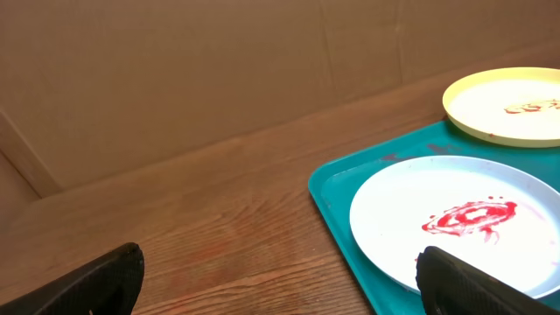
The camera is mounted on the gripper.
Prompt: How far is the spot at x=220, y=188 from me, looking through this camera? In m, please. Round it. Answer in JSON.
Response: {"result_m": 0.47}

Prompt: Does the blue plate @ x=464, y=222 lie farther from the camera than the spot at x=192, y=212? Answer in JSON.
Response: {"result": false}

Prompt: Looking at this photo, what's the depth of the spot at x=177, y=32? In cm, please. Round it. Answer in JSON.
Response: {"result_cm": 53}

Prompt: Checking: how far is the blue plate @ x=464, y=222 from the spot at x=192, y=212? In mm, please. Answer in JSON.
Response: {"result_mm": 350}

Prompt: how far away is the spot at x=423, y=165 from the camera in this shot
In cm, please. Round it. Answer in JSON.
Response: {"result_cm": 34}

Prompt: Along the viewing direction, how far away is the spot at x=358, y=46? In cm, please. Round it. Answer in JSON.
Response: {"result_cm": 57}

